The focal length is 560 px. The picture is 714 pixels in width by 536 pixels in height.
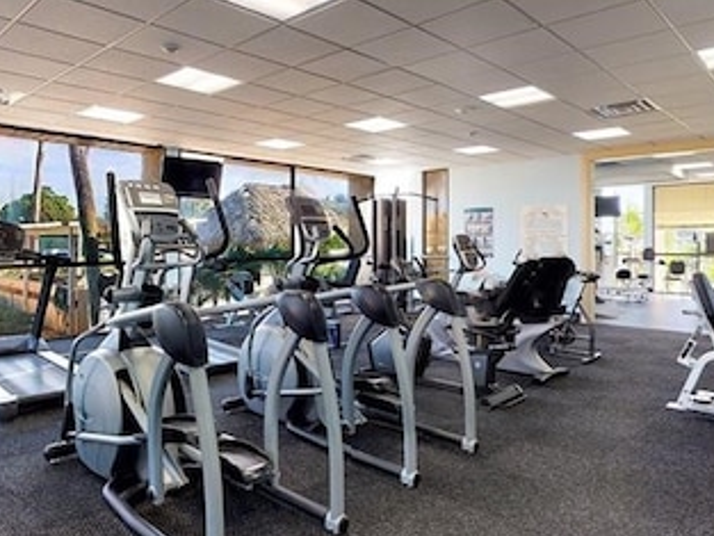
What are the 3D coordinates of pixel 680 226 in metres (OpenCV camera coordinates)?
(8.03, -1.06, 14.12)

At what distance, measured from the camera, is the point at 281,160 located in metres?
9.58

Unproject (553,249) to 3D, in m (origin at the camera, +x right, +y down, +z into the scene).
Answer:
(3.21, -0.32, 9.30)

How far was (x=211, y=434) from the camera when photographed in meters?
2.06

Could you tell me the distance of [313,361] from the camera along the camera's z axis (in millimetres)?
2540

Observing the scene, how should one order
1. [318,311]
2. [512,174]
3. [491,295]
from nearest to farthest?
1. [318,311]
2. [491,295]
3. [512,174]

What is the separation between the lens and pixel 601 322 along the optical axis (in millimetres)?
8760

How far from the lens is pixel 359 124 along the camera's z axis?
6.77 meters

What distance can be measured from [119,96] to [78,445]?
369 centimetres

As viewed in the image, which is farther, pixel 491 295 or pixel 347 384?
pixel 491 295

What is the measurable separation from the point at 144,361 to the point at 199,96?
339cm

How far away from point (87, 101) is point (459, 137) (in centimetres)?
469

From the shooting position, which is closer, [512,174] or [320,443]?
[320,443]

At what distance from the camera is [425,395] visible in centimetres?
464

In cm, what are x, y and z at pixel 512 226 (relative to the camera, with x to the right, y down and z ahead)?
(269, -74, 983)

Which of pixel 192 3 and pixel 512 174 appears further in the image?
pixel 512 174

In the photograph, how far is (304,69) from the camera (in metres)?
4.63

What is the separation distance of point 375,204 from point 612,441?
399 centimetres

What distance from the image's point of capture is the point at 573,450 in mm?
3530

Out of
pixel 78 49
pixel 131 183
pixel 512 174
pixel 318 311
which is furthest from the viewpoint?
pixel 512 174

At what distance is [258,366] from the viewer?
3880 millimetres

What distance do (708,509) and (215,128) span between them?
20.1 feet

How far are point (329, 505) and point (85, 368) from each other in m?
1.48
